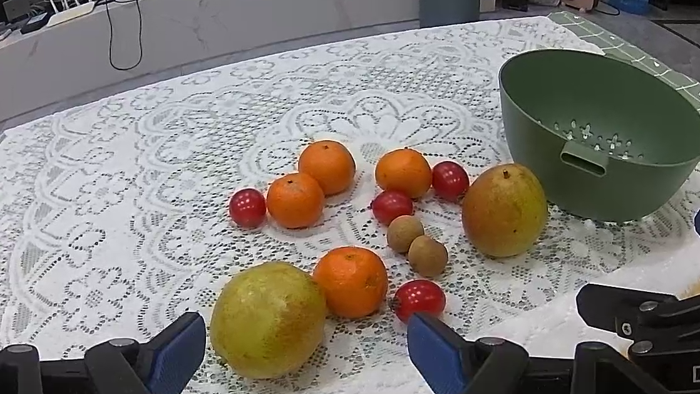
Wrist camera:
Input: Measure the straight-line distance from the red fruit at column 451, row 179 to the orange-yellow fruit at column 350, row 275. (in meters) Format: JSON
Output: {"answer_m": 0.135}
Input: Could you tell me the width of the yellow fruit at column 266, row 326? (in meters) Format: JSON
Output: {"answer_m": 0.067}
Input: Work out which of the yellow fruit at column 266, row 326 and the red fruit at column 451, row 179 is closer to the camera. Format: JSON
Output: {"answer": "yellow fruit"}
Input: What's the depth of the orange-yellow fruit at column 350, row 275 in this frame? (in meters) Format: JSON
Output: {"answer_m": 0.283}
